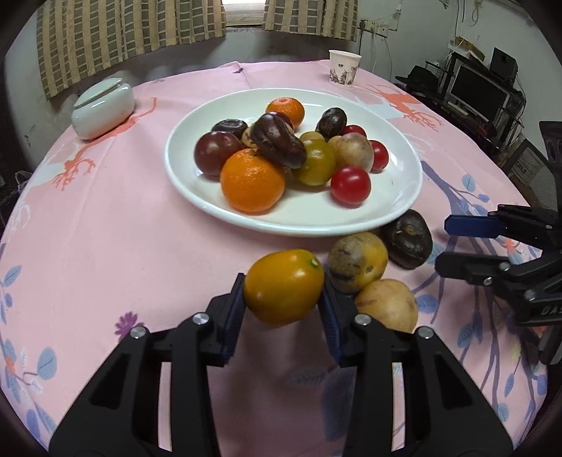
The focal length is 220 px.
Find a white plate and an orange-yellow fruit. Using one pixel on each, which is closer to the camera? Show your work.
White plate: pixel (292, 229), depth ≈ 11.9 cm
Orange-yellow fruit: pixel (283, 290), depth ≈ 9.1 cm
Depths: 9.1 < 11.9
Answer: orange-yellow fruit
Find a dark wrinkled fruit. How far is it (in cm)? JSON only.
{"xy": [407, 239], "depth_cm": 13.7}
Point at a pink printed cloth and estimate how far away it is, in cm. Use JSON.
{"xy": [105, 229], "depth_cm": 14.8}
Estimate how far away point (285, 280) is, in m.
0.09
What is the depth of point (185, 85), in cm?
36.5
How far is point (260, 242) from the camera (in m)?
0.15
